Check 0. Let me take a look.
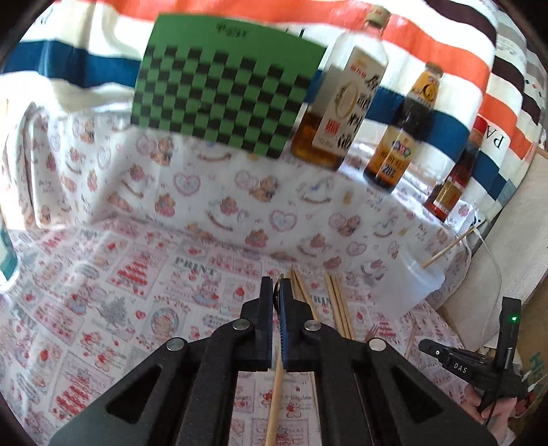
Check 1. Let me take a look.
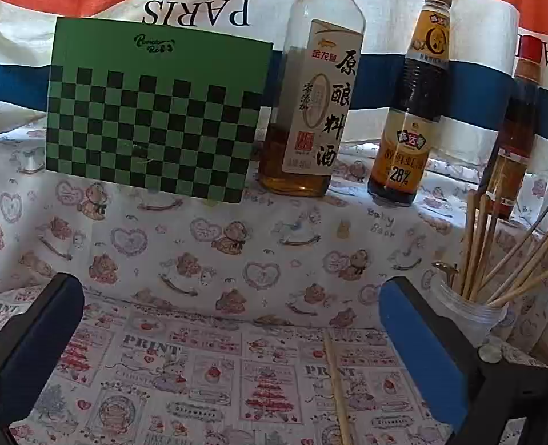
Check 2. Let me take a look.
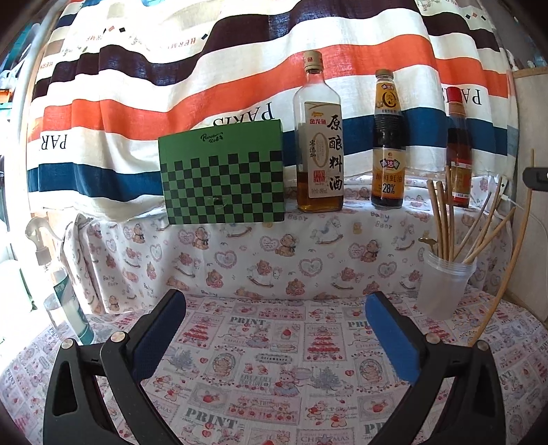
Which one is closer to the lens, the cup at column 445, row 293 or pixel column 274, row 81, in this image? cup at column 445, row 293
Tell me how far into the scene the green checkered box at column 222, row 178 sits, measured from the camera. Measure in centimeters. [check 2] 26.5
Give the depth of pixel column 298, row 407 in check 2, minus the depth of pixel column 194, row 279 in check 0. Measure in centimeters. -7.8
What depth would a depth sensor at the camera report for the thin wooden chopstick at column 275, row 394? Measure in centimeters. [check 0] 14.8
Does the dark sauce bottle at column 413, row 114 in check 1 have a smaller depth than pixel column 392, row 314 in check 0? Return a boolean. False
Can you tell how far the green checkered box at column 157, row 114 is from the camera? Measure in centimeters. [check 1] 24.4
